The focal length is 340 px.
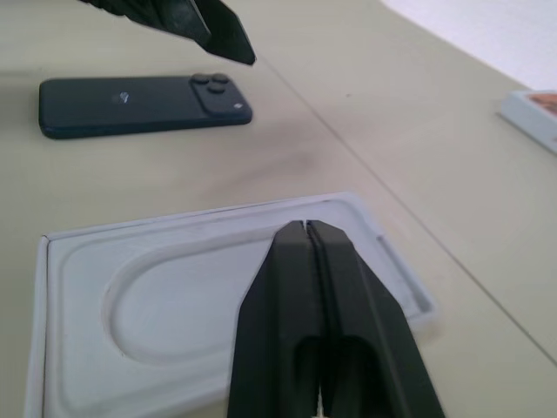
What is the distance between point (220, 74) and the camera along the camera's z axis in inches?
12.16

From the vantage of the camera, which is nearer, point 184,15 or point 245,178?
point 184,15

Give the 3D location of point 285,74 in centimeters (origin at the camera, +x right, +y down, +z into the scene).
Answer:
(1.3, -14.3, 36.5)

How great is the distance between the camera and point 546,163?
1.106ft

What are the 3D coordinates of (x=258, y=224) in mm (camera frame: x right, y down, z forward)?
(-8, 8, 183)

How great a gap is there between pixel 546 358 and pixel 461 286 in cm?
5.1

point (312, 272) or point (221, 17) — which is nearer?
point (312, 272)

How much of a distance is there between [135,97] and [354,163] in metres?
0.180

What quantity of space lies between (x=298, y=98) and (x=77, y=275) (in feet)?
0.841

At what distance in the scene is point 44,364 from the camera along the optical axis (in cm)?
12.0

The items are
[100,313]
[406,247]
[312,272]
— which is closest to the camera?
[312,272]

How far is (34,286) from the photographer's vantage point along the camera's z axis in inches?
5.69

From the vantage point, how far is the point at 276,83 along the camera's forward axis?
349 mm

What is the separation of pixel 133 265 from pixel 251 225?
0.061 m

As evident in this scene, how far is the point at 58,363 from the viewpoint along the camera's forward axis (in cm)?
12.1

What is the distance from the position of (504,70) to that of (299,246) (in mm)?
588

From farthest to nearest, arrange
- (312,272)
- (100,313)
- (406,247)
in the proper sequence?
(406,247)
(100,313)
(312,272)

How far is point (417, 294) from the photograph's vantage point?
18.4 centimetres

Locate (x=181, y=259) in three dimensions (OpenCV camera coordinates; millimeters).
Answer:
(-44, 24, 164)

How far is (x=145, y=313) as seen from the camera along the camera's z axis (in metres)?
0.143

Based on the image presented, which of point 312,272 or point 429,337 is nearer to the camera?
point 312,272

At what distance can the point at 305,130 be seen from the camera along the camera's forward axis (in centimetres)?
29.8

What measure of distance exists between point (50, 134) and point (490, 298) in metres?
0.295
